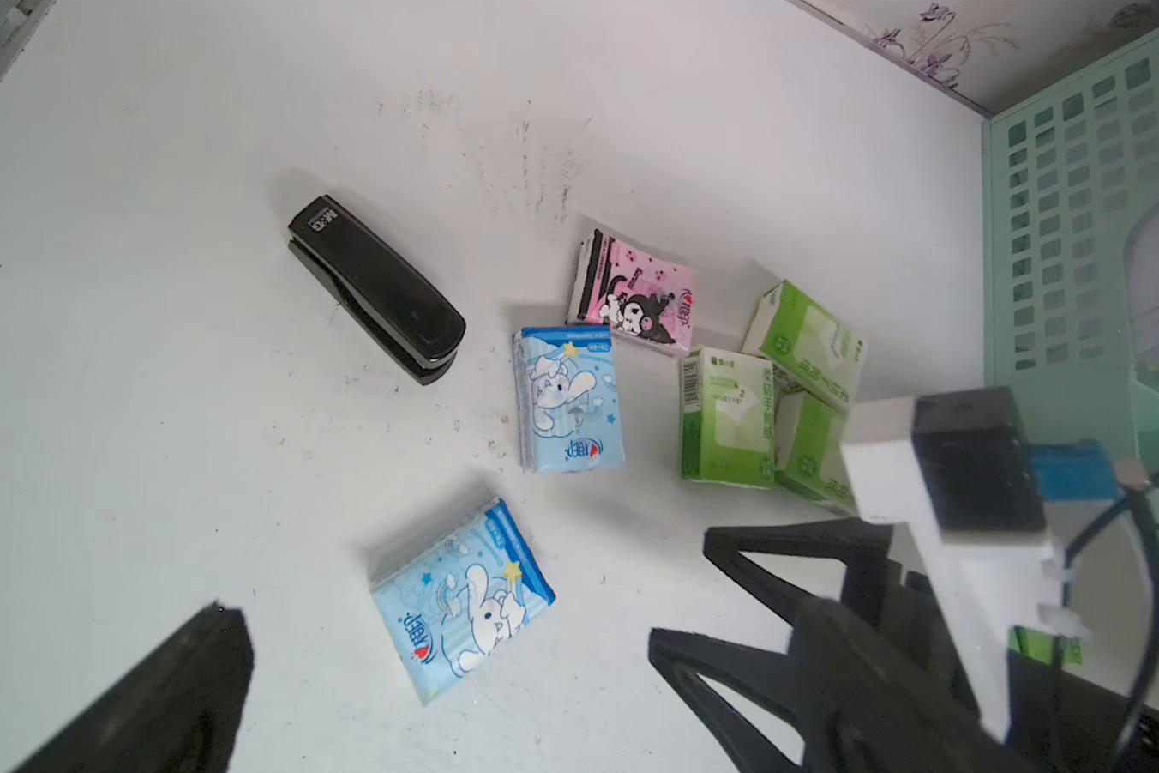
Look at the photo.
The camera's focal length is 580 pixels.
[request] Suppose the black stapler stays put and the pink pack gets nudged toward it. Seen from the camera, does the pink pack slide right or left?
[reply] left
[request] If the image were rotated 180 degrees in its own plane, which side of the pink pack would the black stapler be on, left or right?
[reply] right
